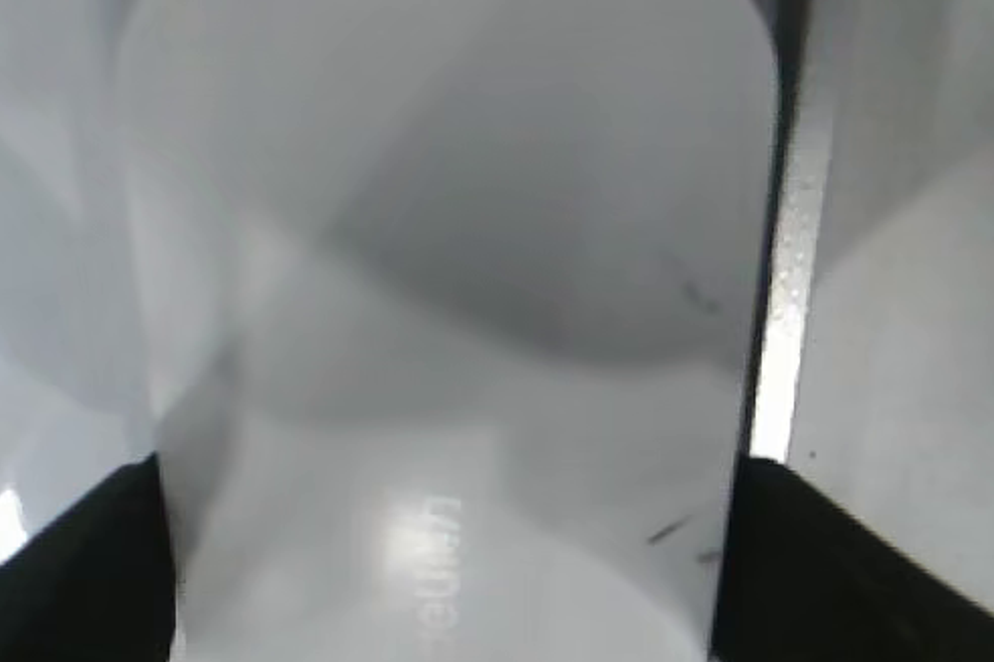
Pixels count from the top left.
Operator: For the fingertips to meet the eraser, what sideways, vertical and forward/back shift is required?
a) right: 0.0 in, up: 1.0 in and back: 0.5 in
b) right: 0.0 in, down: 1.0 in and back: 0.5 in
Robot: a
